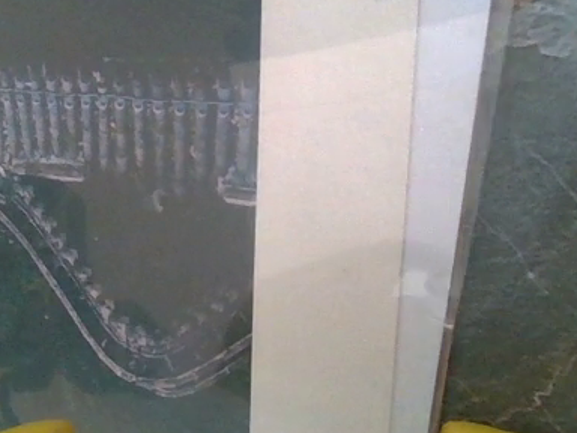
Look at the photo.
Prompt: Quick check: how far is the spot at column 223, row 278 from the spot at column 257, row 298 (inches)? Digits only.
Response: 0.3

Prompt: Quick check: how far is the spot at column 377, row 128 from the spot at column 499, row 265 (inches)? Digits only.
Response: 1.1

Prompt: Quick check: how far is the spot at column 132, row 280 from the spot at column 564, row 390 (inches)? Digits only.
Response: 3.1

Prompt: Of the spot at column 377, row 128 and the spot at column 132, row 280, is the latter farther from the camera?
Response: yes

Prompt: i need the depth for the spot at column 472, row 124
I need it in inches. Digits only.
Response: 3.3

